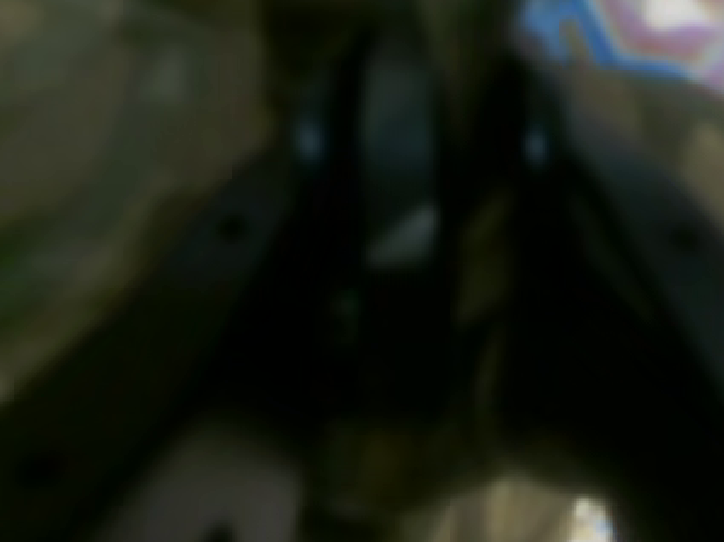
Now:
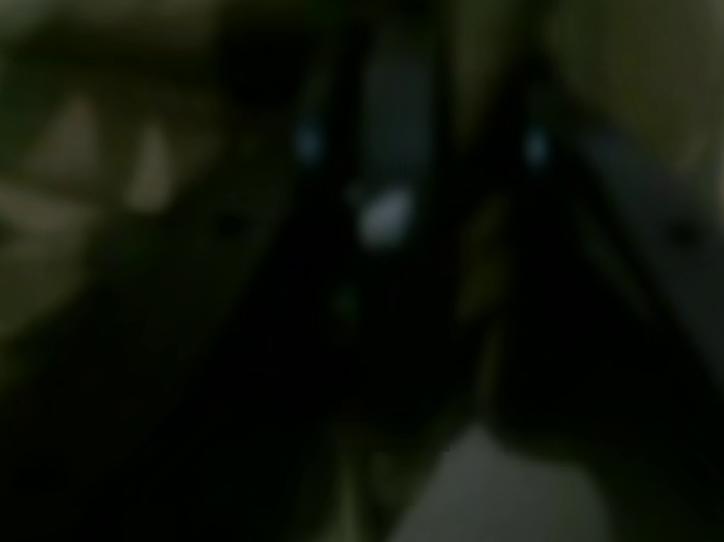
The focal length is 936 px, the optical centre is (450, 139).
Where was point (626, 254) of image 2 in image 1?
on the gripper
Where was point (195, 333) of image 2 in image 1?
on the gripper
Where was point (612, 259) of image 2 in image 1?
on the gripper
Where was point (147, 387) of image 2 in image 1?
on the gripper
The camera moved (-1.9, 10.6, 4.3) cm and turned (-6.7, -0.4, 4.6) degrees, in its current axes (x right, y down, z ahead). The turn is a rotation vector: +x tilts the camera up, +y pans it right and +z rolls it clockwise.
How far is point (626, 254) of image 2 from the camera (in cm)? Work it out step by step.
Same point in image 1: it moves with the camera, so can't triangulate
Estimated depth ≈ 8.2 cm
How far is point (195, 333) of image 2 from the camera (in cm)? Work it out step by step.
Same point in image 1: it moves with the camera, so can't triangulate
Estimated depth ≈ 7.2 cm
